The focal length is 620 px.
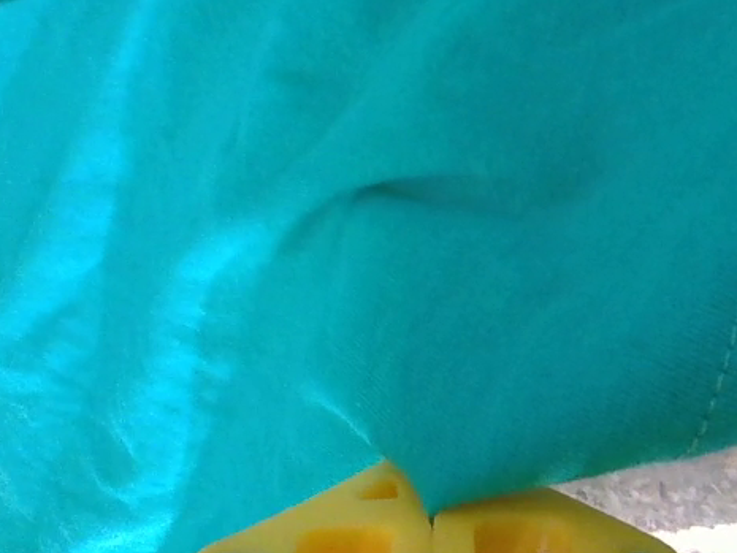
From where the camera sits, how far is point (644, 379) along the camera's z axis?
87 mm

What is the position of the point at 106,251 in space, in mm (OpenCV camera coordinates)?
(-87, -9, 214)

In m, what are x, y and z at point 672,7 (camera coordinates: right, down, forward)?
(0.052, -0.046, 0.099)

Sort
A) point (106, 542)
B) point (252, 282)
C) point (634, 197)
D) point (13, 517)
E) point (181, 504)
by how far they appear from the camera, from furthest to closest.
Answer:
point (13, 517) > point (106, 542) > point (181, 504) > point (252, 282) > point (634, 197)

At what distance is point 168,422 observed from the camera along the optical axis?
0.204 meters

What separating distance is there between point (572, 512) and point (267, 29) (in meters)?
0.127

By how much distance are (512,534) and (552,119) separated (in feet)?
0.240

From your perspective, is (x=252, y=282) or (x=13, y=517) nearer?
(x=252, y=282)

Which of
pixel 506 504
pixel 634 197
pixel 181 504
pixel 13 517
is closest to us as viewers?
pixel 506 504

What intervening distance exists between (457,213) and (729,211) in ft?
0.161

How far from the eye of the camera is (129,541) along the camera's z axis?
0.229 meters

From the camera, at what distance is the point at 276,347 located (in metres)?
0.166

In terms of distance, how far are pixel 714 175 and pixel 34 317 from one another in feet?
0.752

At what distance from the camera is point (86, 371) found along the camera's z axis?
0.764 ft

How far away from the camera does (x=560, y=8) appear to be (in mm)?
107

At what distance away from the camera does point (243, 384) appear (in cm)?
18.1

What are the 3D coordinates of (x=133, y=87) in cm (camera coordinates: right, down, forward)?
(-6.8, -5.5, 18.3)

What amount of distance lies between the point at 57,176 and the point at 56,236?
0.81 inches

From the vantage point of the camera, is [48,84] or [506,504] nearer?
[506,504]

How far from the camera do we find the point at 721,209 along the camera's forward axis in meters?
0.090

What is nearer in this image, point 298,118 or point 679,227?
point 679,227

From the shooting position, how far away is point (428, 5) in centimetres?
12.5

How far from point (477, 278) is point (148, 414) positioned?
5.37 inches
